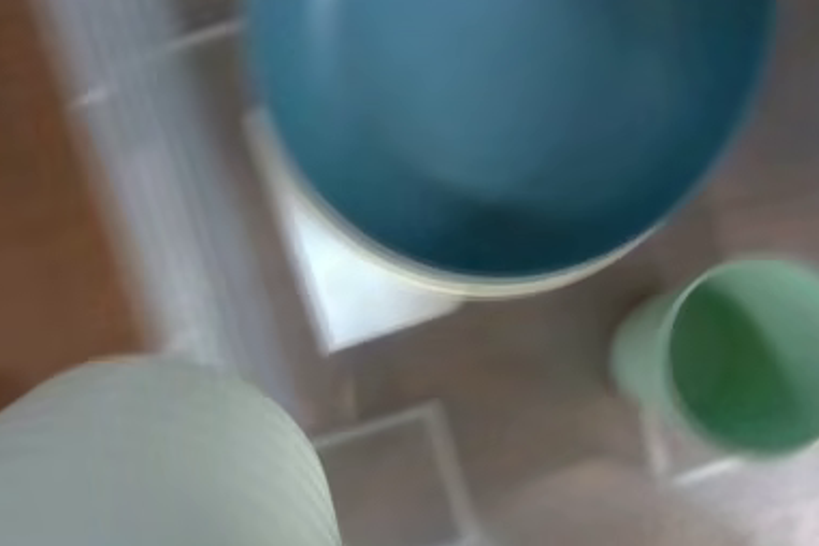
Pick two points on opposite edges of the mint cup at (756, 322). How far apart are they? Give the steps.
Real span ≈ 8.2 cm
Edge pixels: (698, 432), (788, 263)
Span in the image = √((788 - 698)² + (432 - 263)²) = 191 px
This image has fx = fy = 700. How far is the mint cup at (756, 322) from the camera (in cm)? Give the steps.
Distance from the camera = focal length × real span / span in the image = 700 × 8.2 / 191 = 30.1 cm
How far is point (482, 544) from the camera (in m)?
0.363
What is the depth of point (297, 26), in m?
0.309
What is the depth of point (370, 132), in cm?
32.6
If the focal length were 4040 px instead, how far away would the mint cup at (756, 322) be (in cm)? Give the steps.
Distance from the camera = focal length × real span / span in the image = 4040 × 8.2 / 191 = 173.4 cm
